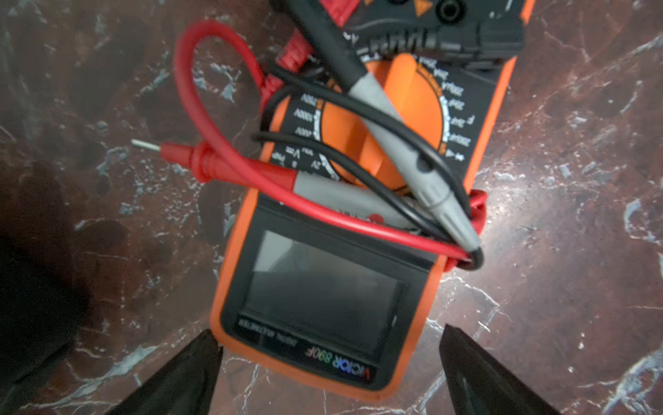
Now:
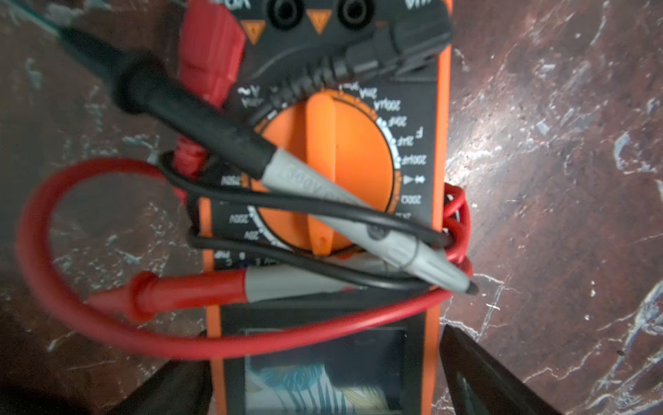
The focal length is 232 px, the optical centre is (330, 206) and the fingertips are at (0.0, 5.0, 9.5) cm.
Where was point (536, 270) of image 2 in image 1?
[532, 303]
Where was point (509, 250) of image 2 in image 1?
[511, 275]
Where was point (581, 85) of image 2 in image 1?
[605, 145]
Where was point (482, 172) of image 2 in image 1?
[503, 193]
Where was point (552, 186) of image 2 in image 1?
[562, 227]
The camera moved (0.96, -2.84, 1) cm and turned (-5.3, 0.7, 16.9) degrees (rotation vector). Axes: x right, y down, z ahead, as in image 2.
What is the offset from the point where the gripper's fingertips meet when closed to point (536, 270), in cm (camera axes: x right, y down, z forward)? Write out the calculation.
In image 1: (532, 303)
Lens distortion: small
Corrected for the turn = (532, 303) rotated by (5.3, -0.7, -16.9) degrees = (539, 219)
Disparity in y = 219 - 270 = -51 px
Pixels from centre = 219 - 206 = 13 px
Depth = (focal length * move down - pixels from centre * move ahead) / disparity = (232 * (-2.84) - 13 * 1) / (-51) = (-658.88 - 13) / (-51) = -671.88 / (-51) = 13.2 cm
Right of the camera ≈ 11.7 cm
Down from the camera ≈ 3.4 cm
From the fingertips = (right, down, depth) - fingertips = (11.7, 3.4, 13.2) - (0.0, 5.0, 9.5) = (11.7, -1.6, 3.7) cm
Between the fingers? no
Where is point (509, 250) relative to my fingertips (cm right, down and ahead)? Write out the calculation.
In image 1: (511, 275)
Lens distortion: small
Corrected for the turn = (511, 275) rotated by (5.3, -0.7, -16.9) degrees = (513, 199)
Disparity in y = 199 - 250 = -51 px
Pixels from centre = 199 - 206 = -7 px
Depth = (focal length * move down - pixels from centre * move ahead) / disparity = (232 * (-2.84) - (-7) * 1) / (-51) = (-658.88 - (-7)) / (-51) = -651.88 / (-51) = 12.8 cm
Right of the camera = (x - centre x) * depth / focal length = (509 - 330) * 12.8 / 232 = 9.9 cm
Down from the camera = (y - centre y) * depth / focal length = (250 - 206) * 12.8 / 232 = 2.4 cm
From the fingertips = (right, down, depth) - fingertips = (9.9, 2.4, 12.8) - (0.0, 5.0, 9.5) = (9.9, -2.6, 3.3) cm
Between the fingers? no
